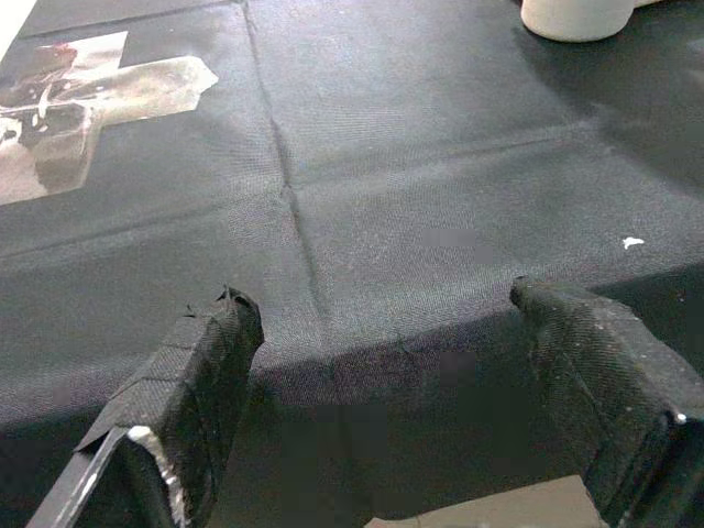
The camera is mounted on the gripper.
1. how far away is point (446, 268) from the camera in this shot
about 0.149 meters
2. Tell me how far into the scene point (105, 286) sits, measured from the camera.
about 0.155 meters
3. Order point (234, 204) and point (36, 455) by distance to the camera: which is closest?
point (36, 455)
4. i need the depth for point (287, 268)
about 0.155 meters
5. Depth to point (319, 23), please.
about 0.271 meters
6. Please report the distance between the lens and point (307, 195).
about 0.177 meters
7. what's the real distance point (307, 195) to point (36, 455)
about 0.120 meters
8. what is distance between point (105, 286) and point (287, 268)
about 0.064 meters
